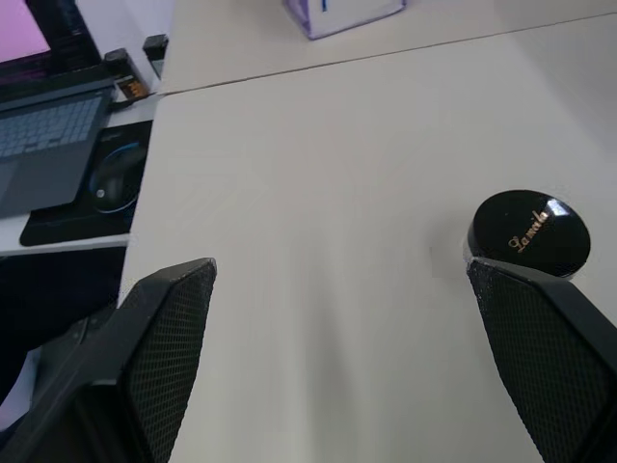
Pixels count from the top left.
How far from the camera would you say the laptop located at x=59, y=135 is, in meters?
0.579 m
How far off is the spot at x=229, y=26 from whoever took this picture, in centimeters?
41.2 cm
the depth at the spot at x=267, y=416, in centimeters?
17.8 cm
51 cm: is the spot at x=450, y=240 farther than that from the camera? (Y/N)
N
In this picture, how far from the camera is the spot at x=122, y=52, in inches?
22.6 in
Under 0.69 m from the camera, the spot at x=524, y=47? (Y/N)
Y
